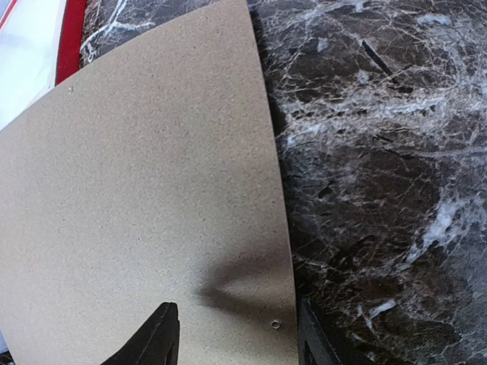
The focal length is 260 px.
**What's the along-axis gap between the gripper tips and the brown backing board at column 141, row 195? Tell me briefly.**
0.038 m more.

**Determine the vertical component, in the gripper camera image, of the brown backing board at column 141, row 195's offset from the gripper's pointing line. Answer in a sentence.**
You need 0.033 m up.

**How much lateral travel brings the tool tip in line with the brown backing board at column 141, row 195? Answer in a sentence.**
It comes to 0.044 m left.

